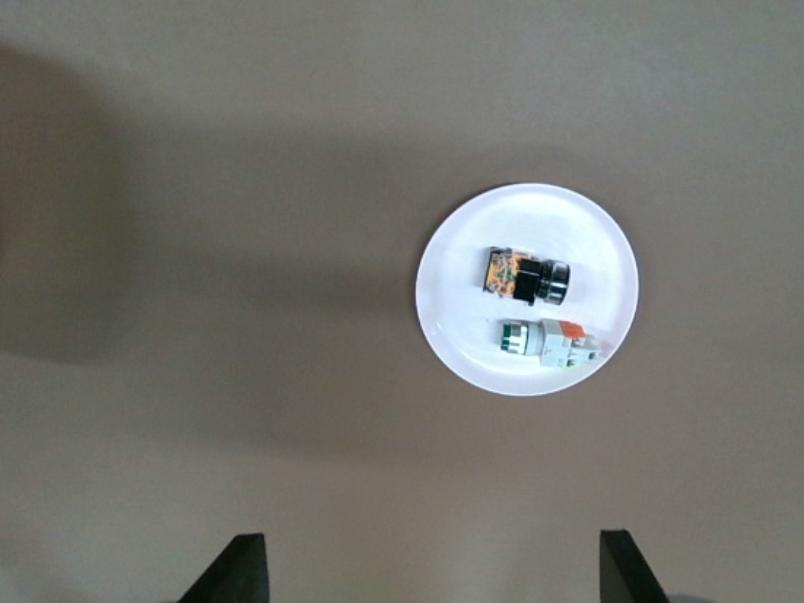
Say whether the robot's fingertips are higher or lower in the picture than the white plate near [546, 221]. lower
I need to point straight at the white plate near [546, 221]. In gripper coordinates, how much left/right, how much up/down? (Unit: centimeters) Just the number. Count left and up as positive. (-7.5, 11.8)
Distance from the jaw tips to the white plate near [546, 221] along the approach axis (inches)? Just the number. 12.1
